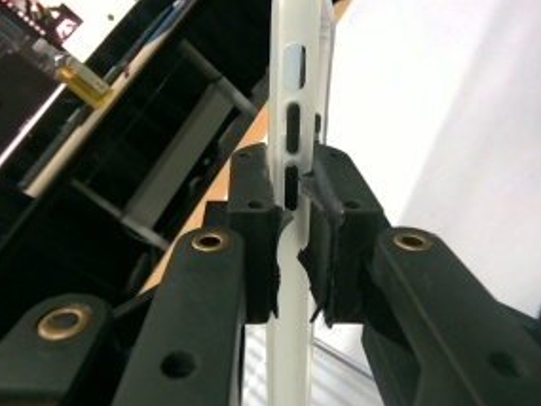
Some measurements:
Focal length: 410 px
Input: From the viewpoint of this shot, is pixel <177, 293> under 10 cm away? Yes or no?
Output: yes
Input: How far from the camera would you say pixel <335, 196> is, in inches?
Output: ~4 in
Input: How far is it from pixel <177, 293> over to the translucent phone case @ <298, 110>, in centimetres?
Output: ~6 cm
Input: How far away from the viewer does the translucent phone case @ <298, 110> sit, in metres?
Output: ~0.10 m
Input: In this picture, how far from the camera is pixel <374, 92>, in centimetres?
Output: ~41 cm
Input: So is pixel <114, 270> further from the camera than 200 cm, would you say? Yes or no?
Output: no
